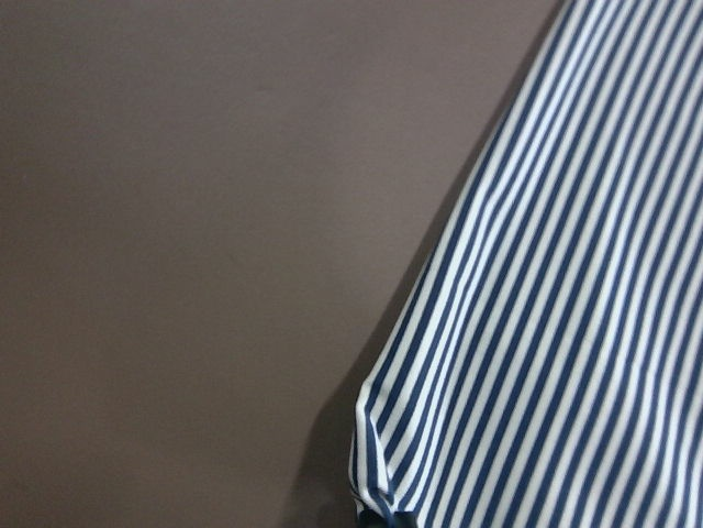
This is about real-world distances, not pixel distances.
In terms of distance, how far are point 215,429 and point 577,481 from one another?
0.131 metres

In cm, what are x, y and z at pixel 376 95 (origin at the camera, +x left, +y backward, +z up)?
(-0.9, -20.0, 6.7)

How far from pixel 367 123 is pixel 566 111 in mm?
78

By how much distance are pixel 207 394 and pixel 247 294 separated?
3.9 centimetres

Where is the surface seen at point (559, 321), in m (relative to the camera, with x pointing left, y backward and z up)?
(-0.077, -0.190, -0.020)

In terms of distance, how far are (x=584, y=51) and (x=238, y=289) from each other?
165 mm

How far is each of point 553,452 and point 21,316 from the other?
0.663ft

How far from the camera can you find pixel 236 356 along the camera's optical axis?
0.187 metres

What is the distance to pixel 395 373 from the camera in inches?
7.17

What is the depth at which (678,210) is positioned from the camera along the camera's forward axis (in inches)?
7.83

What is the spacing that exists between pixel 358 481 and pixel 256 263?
0.084 metres

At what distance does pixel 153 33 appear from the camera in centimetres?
20.5

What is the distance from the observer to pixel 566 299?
191 mm

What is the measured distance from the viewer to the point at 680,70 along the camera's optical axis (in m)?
0.204

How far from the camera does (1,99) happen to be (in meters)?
0.202

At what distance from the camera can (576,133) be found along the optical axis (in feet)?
0.658

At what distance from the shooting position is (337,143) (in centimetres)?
19.8

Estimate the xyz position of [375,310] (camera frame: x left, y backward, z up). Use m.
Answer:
(-0.009, -0.189, -0.016)
